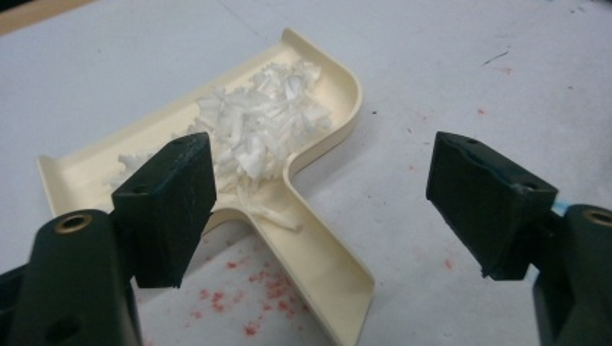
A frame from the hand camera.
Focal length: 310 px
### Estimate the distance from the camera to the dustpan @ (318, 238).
154 mm

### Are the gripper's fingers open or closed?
Open

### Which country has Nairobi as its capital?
Kenya

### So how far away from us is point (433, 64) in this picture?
213 mm

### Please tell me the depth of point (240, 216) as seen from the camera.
158 mm

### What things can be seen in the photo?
Cream scoop, white shreds, dark gripper fingers, pale surface, reddish specks

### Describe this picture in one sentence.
Between two dark gripper fingers, a cream-coloured plastic scoop holding white shredded pieces rests on a pale surface marked with reddish specks.

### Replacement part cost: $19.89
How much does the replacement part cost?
$19.89

